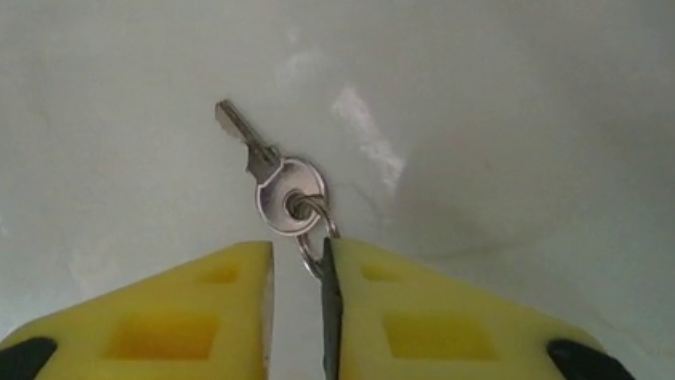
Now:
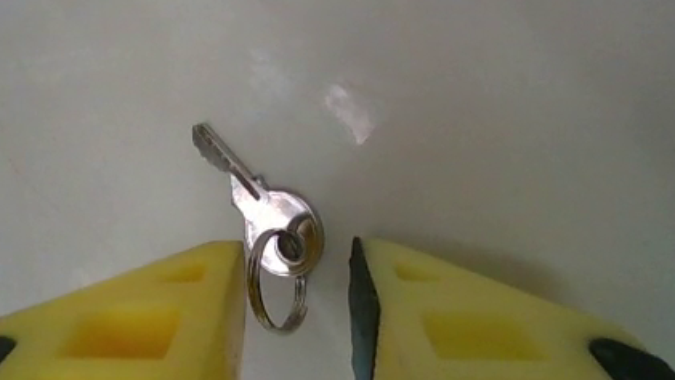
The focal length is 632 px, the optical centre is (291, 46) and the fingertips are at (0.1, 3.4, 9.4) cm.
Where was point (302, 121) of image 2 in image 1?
[314, 101]
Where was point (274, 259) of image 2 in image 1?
[283, 220]
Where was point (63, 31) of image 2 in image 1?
[99, 8]
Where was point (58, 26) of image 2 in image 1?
[95, 3]
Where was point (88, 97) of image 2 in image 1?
[120, 69]
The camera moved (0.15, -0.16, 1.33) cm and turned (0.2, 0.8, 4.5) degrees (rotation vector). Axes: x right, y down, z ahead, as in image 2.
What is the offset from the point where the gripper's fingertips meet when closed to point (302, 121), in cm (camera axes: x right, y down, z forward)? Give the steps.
Match in image 1: (314, 101)
Lens distortion: small
Corrected for the turn = (314, 101) rotated by (-0.2, -0.8, -4.5) degrees = (310, 102)
Shift in y = 102 - 121 = -19 px
Pixels from centre = 102 - 46 = 56 px
Depth = (focal length * move down - pixels from centre * move ahead) / shift = (632 * (-0.16) - 56 * 1.33) / (-19) = (-101.12 - 74.48) / (-19) = -175.6 / (-19) = 9.2 cm
Right of the camera = (x - centre x) * depth / focal length = (302 - 291) * 9.2 / 632 = 0.2 cm
Down from the camera = (y - centre y) * depth / focal length = (121 - 46) * 9.2 / 632 = 1.1 cm
From the fingertips = (right, down, depth) - fingertips = (0.2, 1.1, 9.2) - (0.1, 3.4, 9.4) = (0.1, -2.3, -0.2) cm
Would the fingertips close on that exact spot? no
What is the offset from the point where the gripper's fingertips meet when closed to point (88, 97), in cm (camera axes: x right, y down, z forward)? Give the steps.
Match in image 1: (120, 69)
Lens distortion: small
Corrected for the turn = (120, 69) rotated by (-0.2, -0.8, -4.5) degrees = (113, 85)
Shift in x = 113 - 88 = 25 px
Pixels from centre = 113 - 291 = -178 px
Depth = (focal length * move right - pixels from centre * move ahead) / shift = (632 * 0.15 - (-178) * 1.33) / 25 = (94.8 - (-236.74)) / 25 = 331.54 / 25 = 13.3 cm
Right of the camera = (x - centre x) * depth / focal length = (88 - 291) * 13.3 / 632 = -4.3 cm
Down from the camera = (y - centre y) * depth / focal length = (97 - 46) * 13.3 / 632 = 1.1 cm
From the fingertips = (right, down, depth) - fingertips = (-4.3, 1.1, 13.3) - (0.1, 3.4, 9.4) = (-4.4, -2.3, 3.9) cm
Would the fingertips close on that exact spot? no
